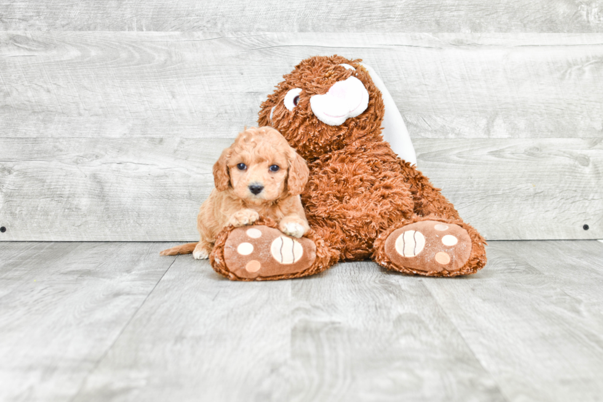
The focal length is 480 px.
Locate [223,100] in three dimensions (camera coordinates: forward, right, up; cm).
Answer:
(131, -21, 27)

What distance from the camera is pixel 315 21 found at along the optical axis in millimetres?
1298

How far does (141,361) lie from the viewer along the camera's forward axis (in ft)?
1.94

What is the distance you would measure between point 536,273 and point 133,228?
3.35ft

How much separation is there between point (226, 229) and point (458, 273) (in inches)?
17.7

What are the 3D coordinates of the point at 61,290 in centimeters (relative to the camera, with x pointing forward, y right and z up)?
(88, -44, -16)

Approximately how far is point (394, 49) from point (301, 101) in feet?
1.43

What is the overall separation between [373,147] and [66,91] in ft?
2.77

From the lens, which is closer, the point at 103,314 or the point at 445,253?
the point at 103,314

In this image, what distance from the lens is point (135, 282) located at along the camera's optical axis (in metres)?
0.93

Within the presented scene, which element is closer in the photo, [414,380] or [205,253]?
[414,380]

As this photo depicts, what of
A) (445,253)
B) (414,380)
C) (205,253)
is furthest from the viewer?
(205,253)

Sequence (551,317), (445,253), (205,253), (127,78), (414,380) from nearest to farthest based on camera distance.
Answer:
(414,380) → (551,317) → (445,253) → (205,253) → (127,78)

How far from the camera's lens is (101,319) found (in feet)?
2.39

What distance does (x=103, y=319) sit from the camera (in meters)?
0.73

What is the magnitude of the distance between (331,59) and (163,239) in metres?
0.68

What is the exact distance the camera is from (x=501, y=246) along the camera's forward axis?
1.30 m

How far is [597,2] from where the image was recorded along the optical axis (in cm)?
134

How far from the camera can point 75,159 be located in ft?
4.32

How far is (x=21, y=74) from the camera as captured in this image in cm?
129

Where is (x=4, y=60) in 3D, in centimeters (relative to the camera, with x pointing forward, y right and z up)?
(129, -79, 38)

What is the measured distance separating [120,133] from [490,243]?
42.1 inches

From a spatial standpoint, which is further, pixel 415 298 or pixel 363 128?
pixel 363 128
